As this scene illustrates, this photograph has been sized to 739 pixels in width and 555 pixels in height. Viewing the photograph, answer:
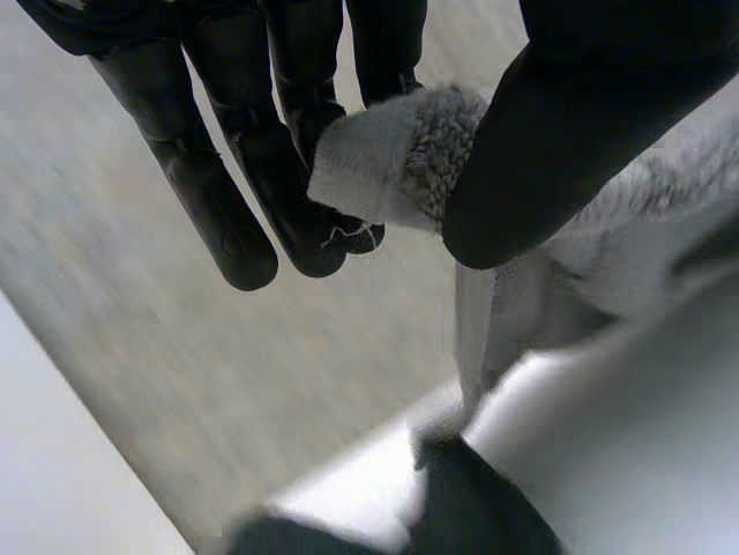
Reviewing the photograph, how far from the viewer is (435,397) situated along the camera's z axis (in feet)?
1.995

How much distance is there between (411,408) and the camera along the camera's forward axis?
0.605 meters

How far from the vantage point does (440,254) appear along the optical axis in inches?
22.45
